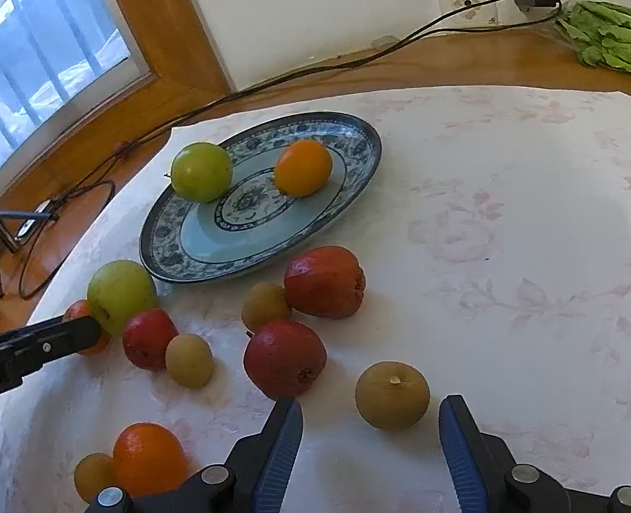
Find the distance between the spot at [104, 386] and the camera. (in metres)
0.185 metres
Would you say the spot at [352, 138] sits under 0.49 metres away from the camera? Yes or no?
yes
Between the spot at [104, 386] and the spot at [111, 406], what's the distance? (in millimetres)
17 millimetres
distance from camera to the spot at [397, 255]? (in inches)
6.9 inches
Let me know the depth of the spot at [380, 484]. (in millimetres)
107 millimetres
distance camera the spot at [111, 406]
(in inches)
6.8 inches
